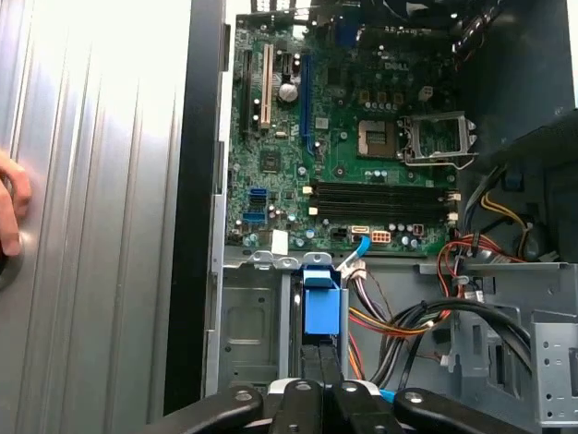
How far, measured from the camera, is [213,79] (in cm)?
21.3

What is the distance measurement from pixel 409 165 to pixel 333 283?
0.206m

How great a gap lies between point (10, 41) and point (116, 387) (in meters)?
0.378

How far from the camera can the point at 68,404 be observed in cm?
34.4

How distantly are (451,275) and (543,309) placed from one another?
0.099m

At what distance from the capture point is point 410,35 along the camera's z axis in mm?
400

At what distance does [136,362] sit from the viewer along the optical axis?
354mm

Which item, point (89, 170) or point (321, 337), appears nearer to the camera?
point (321, 337)

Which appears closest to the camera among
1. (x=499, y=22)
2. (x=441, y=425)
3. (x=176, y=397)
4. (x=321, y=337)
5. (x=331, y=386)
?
(x=441, y=425)

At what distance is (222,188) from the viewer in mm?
213

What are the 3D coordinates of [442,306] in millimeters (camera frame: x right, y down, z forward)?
(133, 77, 314)

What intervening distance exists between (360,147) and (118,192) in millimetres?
254

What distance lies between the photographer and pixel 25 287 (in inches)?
14.01

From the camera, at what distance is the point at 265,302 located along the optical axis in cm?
36.6

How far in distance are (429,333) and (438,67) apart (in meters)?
0.286

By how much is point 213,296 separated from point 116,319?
0.208 m

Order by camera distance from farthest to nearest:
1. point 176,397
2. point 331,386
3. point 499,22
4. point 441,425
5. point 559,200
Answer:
point 559,200, point 499,22, point 176,397, point 331,386, point 441,425

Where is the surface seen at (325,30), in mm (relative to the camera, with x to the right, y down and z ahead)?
(39, -198, 390)

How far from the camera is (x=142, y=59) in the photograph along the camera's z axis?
396 millimetres

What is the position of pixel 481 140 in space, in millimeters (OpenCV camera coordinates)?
(188, -74, 354)

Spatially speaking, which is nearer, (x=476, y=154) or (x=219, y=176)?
(x=219, y=176)

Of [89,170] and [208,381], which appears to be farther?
[89,170]

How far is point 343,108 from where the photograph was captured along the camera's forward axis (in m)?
0.385
